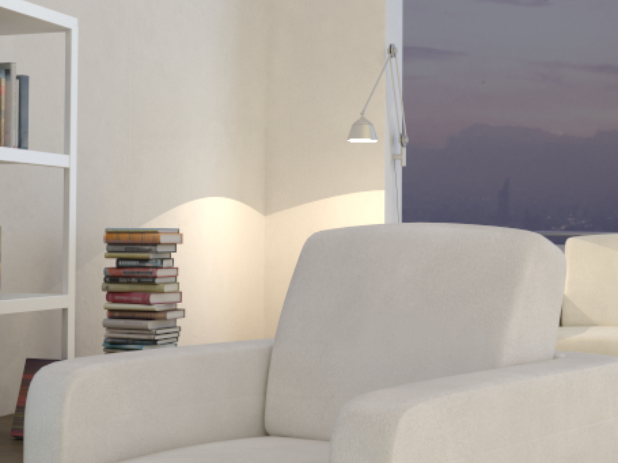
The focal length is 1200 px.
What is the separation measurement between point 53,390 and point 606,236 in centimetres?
446

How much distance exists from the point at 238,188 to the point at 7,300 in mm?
2897

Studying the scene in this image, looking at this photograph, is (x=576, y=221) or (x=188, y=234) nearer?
(x=188, y=234)

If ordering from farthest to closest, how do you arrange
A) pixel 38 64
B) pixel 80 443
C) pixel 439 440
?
pixel 38 64 > pixel 80 443 > pixel 439 440

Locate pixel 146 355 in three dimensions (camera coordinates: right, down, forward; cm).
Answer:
(-34, 26, 254)

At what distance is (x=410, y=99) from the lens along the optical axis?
1366 cm

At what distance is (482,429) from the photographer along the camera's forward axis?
2.04 m

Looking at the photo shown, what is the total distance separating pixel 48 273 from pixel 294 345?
2.24 meters

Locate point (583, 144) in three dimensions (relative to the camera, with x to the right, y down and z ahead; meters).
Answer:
(3.31, -1.05, 14.44)

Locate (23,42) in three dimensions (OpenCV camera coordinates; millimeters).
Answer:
(-1079, -715, 4558)

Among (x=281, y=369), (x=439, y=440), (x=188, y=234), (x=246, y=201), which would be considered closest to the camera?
(x=439, y=440)

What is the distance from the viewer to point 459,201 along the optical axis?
1387cm

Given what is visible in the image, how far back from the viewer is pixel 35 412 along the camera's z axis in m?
2.40

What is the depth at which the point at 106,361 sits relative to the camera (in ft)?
8.02

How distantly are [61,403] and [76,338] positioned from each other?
8.61 ft

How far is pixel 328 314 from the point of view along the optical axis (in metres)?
2.69

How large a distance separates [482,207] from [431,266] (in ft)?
37.9

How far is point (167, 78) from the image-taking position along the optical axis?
5.69 meters

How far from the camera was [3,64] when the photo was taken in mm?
3819

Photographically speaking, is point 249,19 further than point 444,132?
No

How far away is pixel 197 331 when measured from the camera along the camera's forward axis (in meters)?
6.02

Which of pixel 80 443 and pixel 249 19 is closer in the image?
pixel 80 443

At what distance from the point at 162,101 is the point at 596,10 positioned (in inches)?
395
